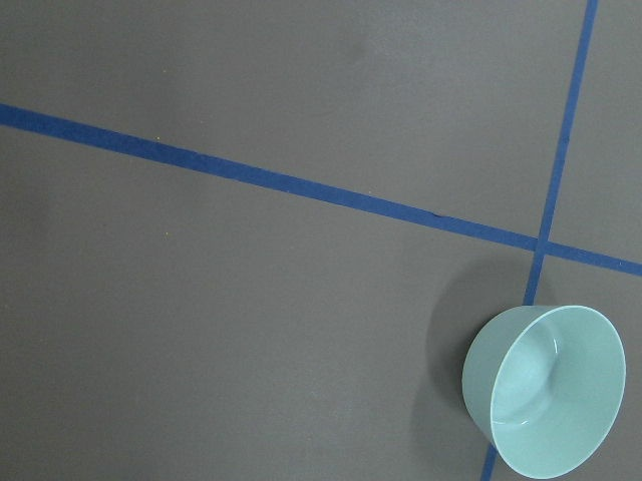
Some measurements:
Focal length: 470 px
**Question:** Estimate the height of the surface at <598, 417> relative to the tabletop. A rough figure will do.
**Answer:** Approximately 36 mm.

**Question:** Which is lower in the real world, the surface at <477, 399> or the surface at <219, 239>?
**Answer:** The surface at <219, 239>.

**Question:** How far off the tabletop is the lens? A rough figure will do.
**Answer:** Approximately 266 mm.

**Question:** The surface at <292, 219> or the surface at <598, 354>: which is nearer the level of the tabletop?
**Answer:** The surface at <292, 219>.

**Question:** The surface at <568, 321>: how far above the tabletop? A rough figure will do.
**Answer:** Approximately 22 mm.

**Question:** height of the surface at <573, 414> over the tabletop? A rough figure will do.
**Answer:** Approximately 22 mm.

